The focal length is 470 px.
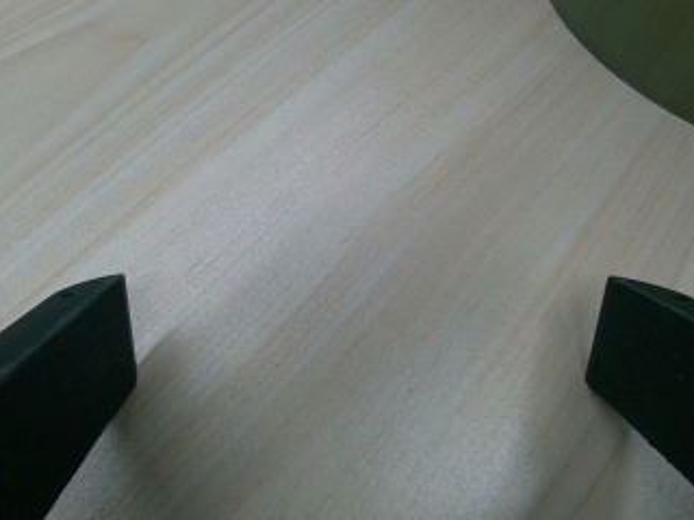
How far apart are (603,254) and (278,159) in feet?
0.27

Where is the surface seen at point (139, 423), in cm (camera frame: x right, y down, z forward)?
(-4.2, 3.3, 9.3)

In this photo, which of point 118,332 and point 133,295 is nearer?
point 118,332

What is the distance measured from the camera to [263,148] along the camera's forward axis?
0.12 meters

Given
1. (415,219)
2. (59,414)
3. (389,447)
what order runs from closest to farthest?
1. (59,414)
2. (389,447)
3. (415,219)

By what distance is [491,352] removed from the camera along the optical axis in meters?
0.10

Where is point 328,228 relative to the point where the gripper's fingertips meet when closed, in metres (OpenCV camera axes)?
(-0.007, -0.015, 0.001)

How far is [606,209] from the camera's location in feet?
0.40

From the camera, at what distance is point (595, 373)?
3.86 inches

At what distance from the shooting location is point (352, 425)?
0.10 m

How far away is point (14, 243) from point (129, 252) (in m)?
0.03

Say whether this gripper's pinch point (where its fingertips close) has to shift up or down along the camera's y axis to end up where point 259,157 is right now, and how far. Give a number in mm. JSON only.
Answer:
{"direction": "up", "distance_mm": 35}

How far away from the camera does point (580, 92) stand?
139 mm

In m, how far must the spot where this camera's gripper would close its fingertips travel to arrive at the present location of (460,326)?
0.03

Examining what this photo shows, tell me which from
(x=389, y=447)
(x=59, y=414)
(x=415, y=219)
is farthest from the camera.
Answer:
(x=415, y=219)

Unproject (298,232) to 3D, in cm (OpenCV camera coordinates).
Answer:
(-1.2, -0.7, 11.4)

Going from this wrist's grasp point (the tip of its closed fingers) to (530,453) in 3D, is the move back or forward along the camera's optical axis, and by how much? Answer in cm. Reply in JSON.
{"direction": "back", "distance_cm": 1.9}

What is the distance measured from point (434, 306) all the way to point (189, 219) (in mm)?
62

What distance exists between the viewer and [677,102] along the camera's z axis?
0.14 meters

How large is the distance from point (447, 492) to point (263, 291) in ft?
0.18

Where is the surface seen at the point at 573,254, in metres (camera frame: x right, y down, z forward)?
(0.054, -0.001, 0.115)

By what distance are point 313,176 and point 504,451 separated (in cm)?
7.6

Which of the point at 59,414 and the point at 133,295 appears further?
the point at 133,295

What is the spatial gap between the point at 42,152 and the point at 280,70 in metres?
0.07

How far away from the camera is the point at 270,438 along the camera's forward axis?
3.66 inches

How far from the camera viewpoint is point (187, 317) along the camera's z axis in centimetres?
10.3

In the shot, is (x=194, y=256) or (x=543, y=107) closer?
(x=194, y=256)
